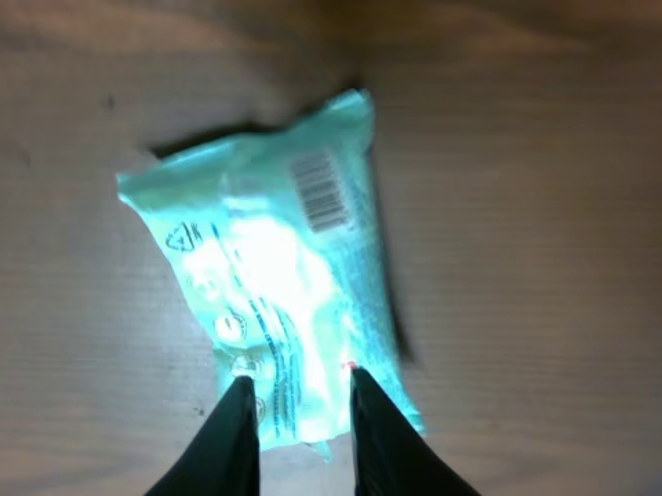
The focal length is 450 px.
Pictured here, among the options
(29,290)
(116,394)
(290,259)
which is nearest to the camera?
(290,259)

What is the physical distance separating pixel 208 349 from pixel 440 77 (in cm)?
14.2

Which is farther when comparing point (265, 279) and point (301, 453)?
point (301, 453)

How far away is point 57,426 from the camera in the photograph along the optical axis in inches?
7.93

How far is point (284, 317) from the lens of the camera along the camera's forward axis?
155 mm

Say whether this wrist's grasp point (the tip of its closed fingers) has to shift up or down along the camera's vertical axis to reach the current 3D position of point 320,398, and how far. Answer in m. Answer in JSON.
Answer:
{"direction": "down", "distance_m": 0.021}

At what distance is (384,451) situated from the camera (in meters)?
0.063

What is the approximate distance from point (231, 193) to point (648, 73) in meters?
0.150

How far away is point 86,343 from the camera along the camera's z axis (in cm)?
18.6

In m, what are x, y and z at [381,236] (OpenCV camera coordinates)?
(0.019, -0.005, 0.177)

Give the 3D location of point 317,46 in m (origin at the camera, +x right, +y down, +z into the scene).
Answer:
(-0.005, -0.068, 0.151)

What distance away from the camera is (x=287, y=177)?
0.144 m

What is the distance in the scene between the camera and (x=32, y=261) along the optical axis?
171mm

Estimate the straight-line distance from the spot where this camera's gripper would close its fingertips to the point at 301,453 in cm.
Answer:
13.9

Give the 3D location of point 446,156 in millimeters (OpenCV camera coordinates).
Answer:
(42, -34, 168)

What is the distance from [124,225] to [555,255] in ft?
0.561

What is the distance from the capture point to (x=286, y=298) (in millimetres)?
153

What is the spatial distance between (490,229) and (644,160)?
6.0 centimetres

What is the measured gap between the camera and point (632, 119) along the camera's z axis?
169 millimetres

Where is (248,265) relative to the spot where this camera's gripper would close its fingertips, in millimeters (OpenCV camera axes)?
(-19, -29, 54)

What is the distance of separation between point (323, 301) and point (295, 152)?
5.1cm

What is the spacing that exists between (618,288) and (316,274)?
0.429 ft

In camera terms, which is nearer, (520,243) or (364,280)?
(364,280)

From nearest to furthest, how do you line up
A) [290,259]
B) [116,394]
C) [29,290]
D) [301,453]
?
[290,259]
[29,290]
[116,394]
[301,453]

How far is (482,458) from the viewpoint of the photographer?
0.737 ft

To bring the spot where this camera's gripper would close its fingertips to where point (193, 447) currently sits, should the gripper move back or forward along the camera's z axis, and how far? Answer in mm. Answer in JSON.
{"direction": "back", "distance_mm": 32}
